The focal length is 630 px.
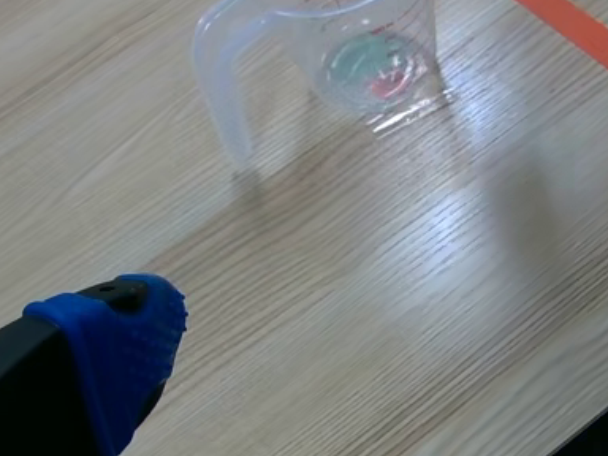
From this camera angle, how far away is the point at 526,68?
0.33 metres

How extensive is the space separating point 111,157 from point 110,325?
319 mm

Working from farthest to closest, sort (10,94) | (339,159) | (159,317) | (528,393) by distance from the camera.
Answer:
(10,94)
(339,159)
(528,393)
(159,317)

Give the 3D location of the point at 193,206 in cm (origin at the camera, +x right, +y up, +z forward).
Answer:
(-6.0, 1.1, 35.5)

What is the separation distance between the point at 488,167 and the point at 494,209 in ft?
0.08

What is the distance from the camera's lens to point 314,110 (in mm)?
363

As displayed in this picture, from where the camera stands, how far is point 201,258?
33.7 centimetres

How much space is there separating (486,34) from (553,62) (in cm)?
4.3

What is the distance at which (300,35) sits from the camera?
297mm

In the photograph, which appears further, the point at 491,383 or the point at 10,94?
the point at 10,94

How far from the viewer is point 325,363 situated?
0.29m

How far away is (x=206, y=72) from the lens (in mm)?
312

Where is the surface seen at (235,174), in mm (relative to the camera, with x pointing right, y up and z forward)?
(-37, 29, 357)

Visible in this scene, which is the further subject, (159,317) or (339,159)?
(339,159)

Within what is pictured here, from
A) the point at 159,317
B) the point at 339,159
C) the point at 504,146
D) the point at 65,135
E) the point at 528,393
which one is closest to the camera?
the point at 159,317

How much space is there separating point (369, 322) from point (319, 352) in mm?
28

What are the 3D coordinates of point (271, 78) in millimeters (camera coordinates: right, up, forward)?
(-18, 89, 385)

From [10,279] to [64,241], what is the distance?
36 mm

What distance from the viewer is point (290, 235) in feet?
1.07

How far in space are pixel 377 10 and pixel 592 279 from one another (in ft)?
0.50

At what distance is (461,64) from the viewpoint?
348 mm

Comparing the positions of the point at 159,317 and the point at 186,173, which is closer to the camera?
the point at 159,317

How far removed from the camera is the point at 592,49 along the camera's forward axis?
32.6cm
